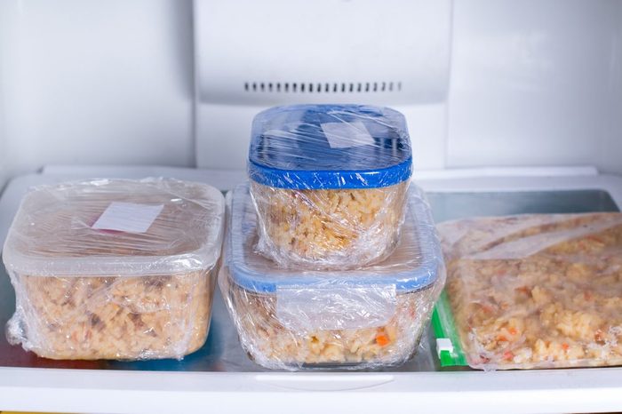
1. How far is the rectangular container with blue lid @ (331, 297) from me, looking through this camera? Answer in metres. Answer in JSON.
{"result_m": 0.876}
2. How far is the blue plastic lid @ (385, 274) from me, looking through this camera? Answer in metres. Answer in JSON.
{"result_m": 0.879}
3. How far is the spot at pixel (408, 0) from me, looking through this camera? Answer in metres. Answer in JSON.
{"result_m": 1.080}
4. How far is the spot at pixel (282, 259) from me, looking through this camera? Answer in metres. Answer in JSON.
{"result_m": 0.889}
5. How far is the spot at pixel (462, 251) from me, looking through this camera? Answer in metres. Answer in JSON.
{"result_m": 1.001}
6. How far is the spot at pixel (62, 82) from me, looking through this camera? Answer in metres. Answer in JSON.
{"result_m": 1.150}
